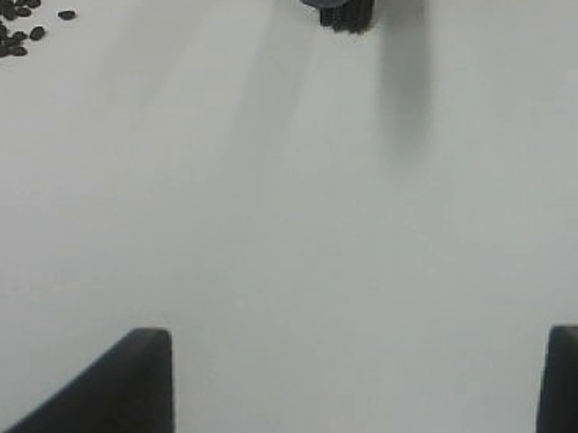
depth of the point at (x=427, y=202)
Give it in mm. It's about 420 mm away.
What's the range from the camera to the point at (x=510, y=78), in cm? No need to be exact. Its depth is about 47 cm.
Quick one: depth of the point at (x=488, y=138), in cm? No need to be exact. About 44 cm.
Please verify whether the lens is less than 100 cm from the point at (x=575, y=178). Yes
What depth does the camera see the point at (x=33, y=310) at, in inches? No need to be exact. It's about 16 in away.
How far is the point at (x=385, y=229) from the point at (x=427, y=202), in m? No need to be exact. It comes to 0.03 m.
